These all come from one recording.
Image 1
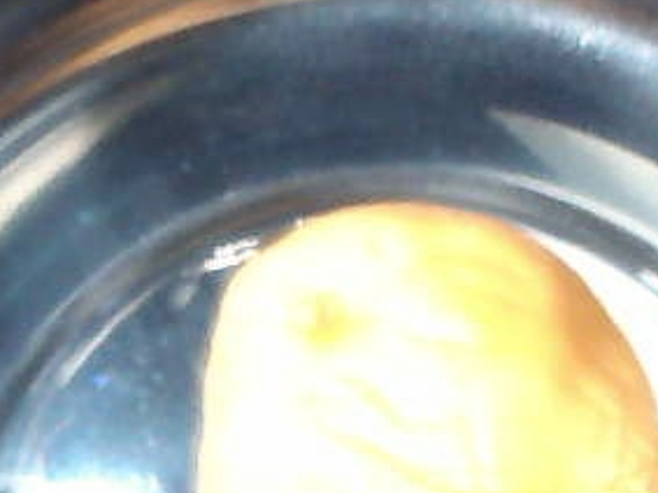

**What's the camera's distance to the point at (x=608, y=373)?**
approx. 0.102 m

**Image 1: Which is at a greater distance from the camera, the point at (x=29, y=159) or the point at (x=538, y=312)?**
the point at (x=29, y=159)

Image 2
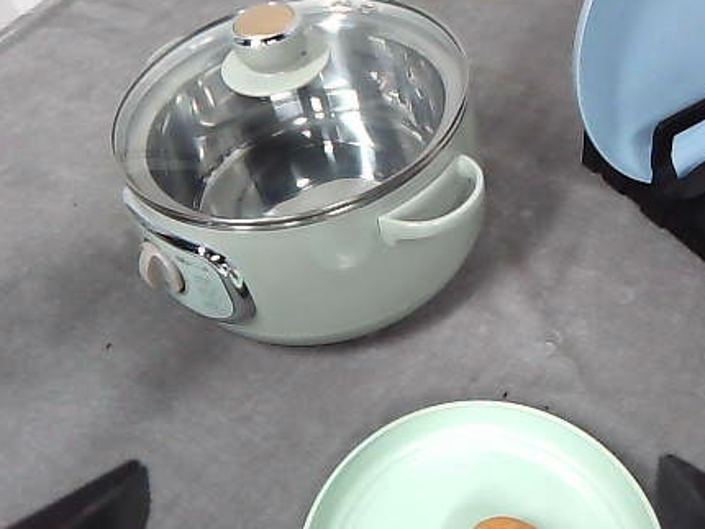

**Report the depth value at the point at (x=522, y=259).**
approx. 0.551 m

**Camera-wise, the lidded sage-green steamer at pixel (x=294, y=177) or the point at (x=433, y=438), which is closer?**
the point at (x=433, y=438)

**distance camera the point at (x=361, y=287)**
approx. 0.468 m

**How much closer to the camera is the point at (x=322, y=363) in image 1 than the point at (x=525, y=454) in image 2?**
0.337 m

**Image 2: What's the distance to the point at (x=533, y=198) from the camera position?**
approx. 0.589 m

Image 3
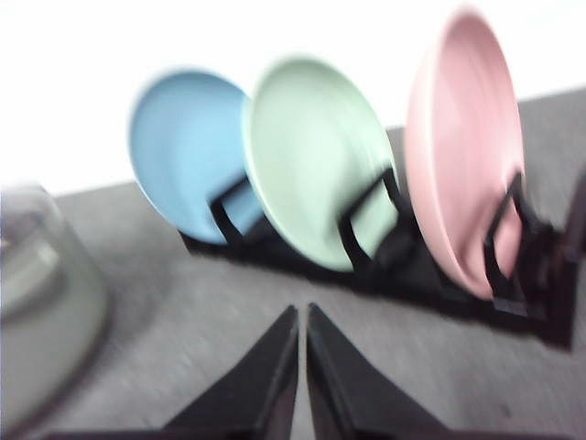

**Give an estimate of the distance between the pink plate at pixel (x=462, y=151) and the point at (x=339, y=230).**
approx. 0.119 m

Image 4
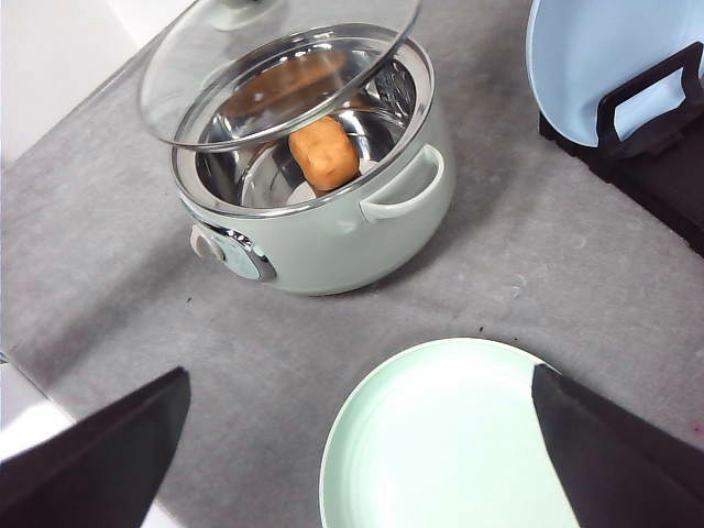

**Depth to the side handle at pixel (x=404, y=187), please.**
approx. 0.376 m

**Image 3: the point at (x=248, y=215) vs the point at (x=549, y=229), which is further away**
the point at (x=248, y=215)

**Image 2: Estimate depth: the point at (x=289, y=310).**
approx. 0.473 m

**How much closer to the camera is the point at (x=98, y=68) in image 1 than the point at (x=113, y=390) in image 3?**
0.196 m

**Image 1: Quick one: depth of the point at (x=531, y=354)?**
approx. 0.098 m

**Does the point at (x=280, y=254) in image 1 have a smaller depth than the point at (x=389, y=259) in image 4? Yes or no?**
yes

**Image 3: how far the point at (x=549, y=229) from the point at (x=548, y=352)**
approx. 0.118 m

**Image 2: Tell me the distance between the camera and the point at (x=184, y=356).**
approx. 0.549 m

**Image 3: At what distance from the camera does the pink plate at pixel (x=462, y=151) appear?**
approx. 0.331 m

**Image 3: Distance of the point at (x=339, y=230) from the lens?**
approx. 0.364 m

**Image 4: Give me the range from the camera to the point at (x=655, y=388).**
approx. 0.353 m

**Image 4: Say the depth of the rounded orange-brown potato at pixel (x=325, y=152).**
approx. 0.443 m

